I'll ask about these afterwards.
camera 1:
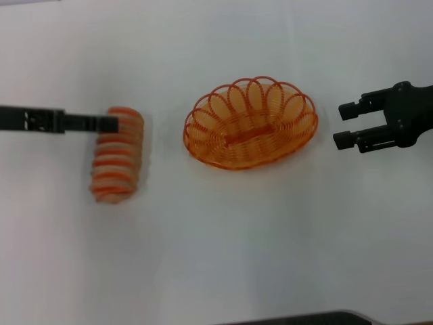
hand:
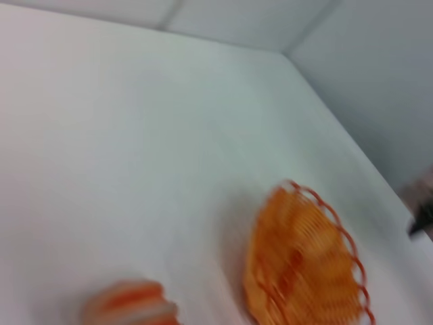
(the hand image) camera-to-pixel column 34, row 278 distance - 26.9 cm
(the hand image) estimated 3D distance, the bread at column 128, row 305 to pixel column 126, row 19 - 36.9 cm
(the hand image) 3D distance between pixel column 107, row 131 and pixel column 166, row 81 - 14.1 cm
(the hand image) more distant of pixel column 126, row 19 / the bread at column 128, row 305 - pixel column 126, row 19
